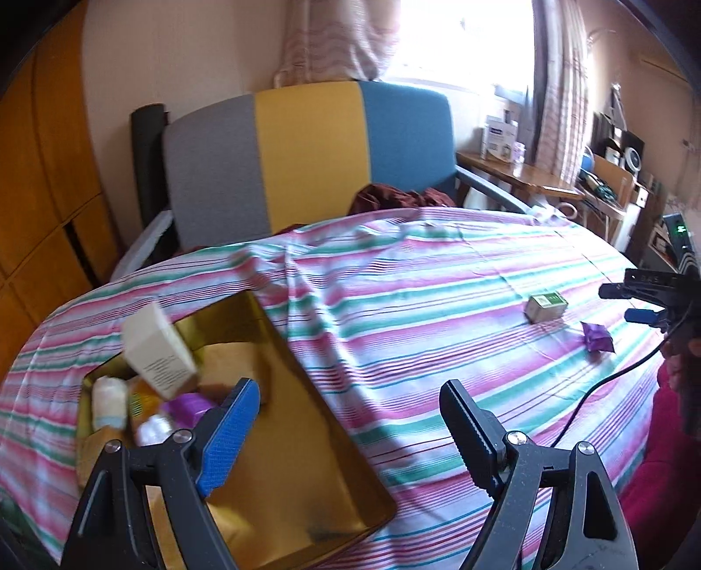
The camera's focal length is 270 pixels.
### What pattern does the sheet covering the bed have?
It has multicoloured stripes, including pink, purple, green and white.

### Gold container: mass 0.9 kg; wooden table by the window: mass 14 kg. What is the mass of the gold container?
0.9 kg

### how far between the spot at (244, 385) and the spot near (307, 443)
The straight-line distance between the spot at (244, 385) and the spot near (307, 443) is 14.7 cm.

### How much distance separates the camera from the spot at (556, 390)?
The estimated depth of the spot at (556, 390) from the camera is 23.4 cm.

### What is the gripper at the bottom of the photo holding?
It is not holding anything; its jaws are apart and empty.

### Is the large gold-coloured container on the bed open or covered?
It is open at the top, with its contents showing.

